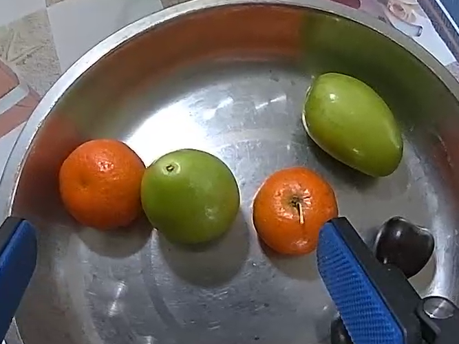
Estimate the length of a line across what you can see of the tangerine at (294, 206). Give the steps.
Real size: about 3.5 cm
Endpoints: (269, 246), (316, 173)
Size in pixels = sqrt((316 - 269)^2 + (246 - 173)^2) = 87 px
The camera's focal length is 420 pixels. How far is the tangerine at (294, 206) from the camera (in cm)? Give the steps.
Distance = focal length * real size / size in pixels = 420 * 3.5 / 87 = 16.9 cm
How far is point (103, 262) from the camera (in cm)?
18.3
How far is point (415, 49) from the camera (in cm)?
17.8
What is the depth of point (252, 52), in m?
0.209
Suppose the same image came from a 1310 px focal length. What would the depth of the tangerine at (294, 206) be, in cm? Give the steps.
Distance = focal length * real size / size in pixels = 1310 * 3.5 / 87 = 52.7 cm
